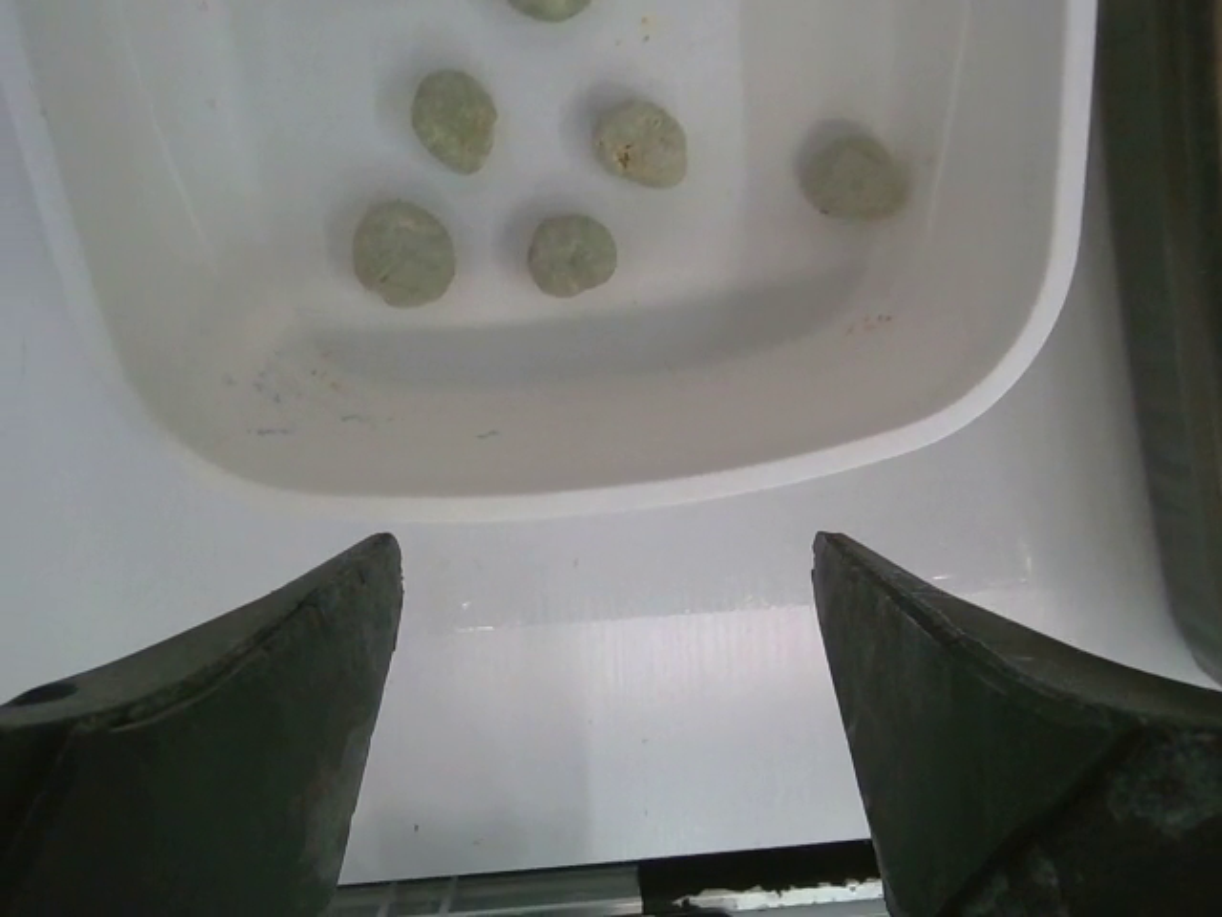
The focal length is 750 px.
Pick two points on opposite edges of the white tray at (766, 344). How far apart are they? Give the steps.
Actual size ≈ 27.2 cm
Edges: (58, 259), (1072, 259)
Apparent size = 1072 - 58 = 1014 px
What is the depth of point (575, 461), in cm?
23.4
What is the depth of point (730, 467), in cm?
21.0
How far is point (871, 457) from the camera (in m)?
0.212
